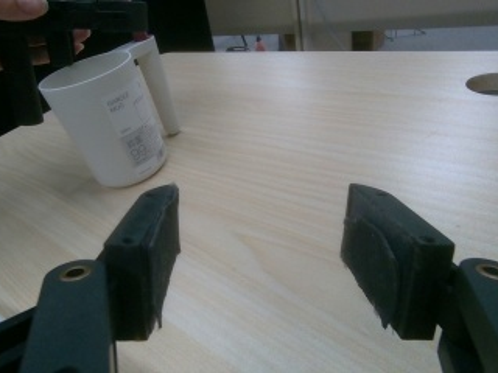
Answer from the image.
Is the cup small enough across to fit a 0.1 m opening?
Yep
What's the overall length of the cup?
0.115 m
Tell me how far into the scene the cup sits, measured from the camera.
0.242 m
